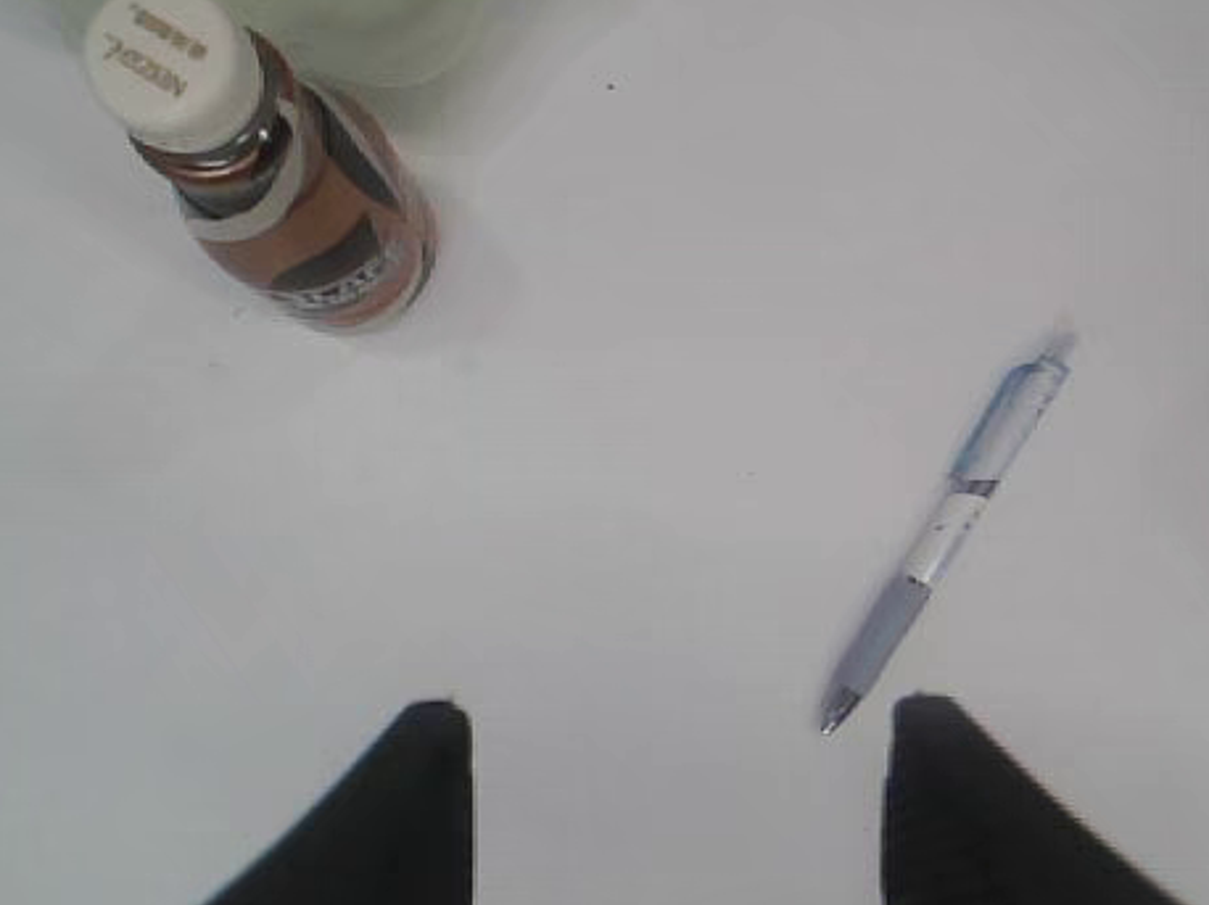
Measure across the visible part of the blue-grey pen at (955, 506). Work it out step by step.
Actual span ≈ 14.7 cm
Endpoints: (821, 723), (1062, 335)
Span in pixels = √((1062 − 821)² + (723 − 335)²) = 457 px
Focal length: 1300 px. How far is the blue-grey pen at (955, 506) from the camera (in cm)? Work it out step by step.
Depth = focal length × actual span / span in pixels = 1300 × 14.7 / 457 = 41.8 cm
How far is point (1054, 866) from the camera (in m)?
0.088
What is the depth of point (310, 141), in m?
0.304
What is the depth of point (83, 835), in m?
0.410
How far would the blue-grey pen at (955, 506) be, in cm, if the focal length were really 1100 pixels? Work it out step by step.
Depth = focal length × actual span / span in pixels = 1100 × 14.7 / 457 = 35.4 cm
